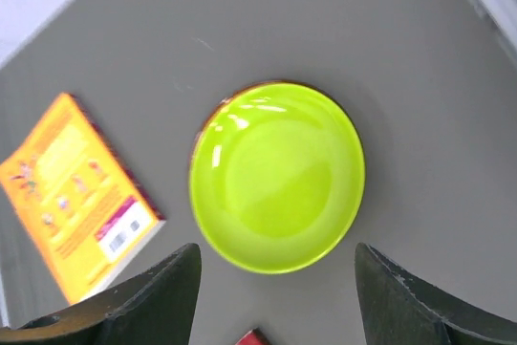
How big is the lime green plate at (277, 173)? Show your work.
Real span ~ 15.3 cm
Edges: (277, 82), (277, 272)
Span in pixels = 272 - 82 = 190 px
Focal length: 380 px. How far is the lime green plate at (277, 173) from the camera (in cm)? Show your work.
Distance = focal length * real span / span in pixels = 380 * 15.3 / 190 = 30.6 cm
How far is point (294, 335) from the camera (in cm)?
31.4
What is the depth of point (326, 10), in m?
0.321
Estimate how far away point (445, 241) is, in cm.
27.6
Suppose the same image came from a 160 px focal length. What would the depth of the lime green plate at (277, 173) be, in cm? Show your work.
Distance = focal length * real span / span in pixels = 160 * 15.3 / 190 = 12.9 cm
